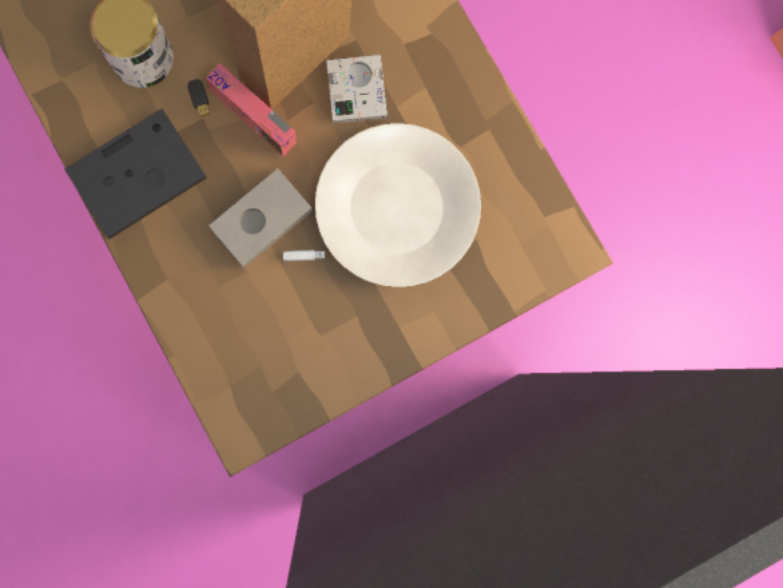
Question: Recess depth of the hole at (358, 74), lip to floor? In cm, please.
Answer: 1.0 cm

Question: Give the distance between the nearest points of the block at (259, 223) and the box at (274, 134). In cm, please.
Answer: 2.0 cm

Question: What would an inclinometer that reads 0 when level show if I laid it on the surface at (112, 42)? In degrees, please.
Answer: 1°

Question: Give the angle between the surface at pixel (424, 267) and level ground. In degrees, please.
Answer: 28°

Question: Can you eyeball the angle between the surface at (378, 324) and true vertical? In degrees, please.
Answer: 90°

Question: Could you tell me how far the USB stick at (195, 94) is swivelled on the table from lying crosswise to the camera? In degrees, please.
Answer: 71°

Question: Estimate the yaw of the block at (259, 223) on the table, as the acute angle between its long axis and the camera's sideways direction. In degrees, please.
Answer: 41°

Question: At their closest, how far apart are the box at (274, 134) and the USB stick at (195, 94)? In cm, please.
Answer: 0.7 cm

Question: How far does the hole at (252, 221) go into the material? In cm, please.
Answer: 1.4 cm

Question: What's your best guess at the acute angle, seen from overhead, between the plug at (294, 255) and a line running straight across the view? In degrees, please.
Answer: 3°

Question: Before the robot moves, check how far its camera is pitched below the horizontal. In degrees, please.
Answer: 83°

